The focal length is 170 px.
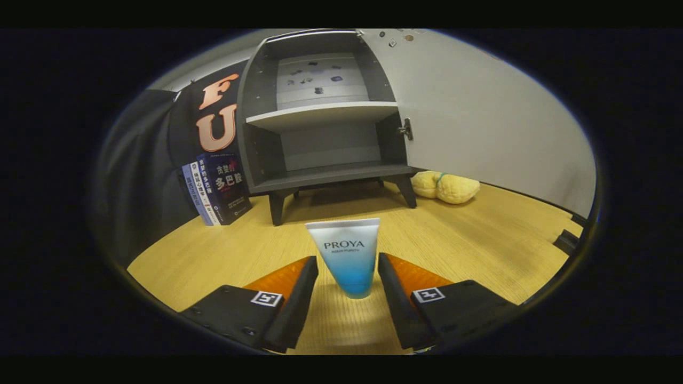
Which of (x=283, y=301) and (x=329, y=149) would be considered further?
(x=329, y=149)

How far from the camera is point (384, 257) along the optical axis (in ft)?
0.454

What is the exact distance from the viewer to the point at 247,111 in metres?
0.334

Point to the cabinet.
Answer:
[320, 117]

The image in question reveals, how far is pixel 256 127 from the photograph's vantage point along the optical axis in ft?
1.327

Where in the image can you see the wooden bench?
(480, 240)

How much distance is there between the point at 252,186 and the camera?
0.382 meters

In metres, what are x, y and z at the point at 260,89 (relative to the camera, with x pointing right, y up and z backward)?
(-0.261, 0.390, -0.392)

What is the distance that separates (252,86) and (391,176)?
1.577 feet

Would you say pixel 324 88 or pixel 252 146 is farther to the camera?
pixel 324 88

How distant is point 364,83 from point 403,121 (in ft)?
1.260

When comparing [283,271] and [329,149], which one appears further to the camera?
[329,149]

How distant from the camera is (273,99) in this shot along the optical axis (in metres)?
0.521

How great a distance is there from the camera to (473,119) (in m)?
0.177

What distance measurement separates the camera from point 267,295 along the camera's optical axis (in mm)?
71

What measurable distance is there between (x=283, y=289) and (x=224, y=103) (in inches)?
41.46

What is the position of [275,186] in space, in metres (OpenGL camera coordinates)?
(-0.159, 0.032, -0.377)

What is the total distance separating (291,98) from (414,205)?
2.087ft

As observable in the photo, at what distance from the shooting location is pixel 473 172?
214 mm

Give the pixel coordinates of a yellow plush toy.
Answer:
[445,186]

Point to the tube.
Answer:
(347, 255)
